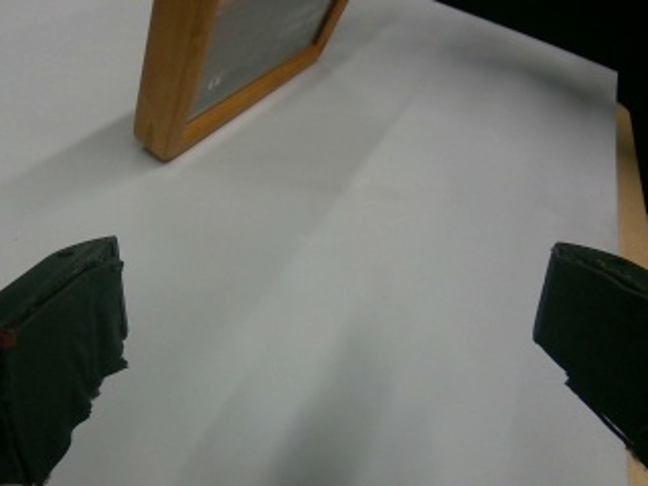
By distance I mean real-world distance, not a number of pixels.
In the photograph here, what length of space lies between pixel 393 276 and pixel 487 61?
28.6 centimetres

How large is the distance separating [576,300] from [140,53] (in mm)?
279

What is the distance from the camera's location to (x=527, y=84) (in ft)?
1.257

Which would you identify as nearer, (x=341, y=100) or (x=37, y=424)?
(x=37, y=424)

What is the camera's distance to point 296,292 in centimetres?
17.7

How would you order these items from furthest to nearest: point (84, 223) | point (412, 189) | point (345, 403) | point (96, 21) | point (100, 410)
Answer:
point (96, 21)
point (412, 189)
point (84, 223)
point (345, 403)
point (100, 410)

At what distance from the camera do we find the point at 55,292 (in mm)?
64

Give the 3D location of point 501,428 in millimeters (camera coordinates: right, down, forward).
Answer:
(63, 66, 161)

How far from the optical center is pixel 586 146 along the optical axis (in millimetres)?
328

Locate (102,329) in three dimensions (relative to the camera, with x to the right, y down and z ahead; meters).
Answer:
(-0.040, 0.016, 0.077)

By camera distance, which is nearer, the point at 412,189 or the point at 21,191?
the point at 21,191

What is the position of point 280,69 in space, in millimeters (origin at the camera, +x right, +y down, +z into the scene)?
(-28, -109, 275)

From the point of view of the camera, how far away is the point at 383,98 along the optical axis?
0.306 meters

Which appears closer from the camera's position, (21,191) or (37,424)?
(37,424)

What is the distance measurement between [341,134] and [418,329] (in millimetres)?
131

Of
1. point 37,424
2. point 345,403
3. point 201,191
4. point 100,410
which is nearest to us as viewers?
point 37,424

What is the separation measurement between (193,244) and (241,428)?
3.07 inches

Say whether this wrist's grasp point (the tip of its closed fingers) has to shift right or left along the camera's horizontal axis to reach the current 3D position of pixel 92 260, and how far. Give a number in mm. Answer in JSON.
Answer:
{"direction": "left", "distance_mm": 42}

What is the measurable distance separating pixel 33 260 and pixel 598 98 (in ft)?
1.452

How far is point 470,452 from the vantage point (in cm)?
15.1

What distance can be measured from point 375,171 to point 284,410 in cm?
14.5

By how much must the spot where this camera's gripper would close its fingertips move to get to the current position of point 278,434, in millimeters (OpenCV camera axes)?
(-15, 53, 24)

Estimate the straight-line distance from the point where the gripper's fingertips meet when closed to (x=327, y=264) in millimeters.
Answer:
77

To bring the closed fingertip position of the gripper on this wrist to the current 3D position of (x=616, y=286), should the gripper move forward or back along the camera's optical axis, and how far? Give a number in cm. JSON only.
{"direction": "back", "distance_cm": 3.8}

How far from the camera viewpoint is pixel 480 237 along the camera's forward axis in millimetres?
229

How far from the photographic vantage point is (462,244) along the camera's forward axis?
22.3cm

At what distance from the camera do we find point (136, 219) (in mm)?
181
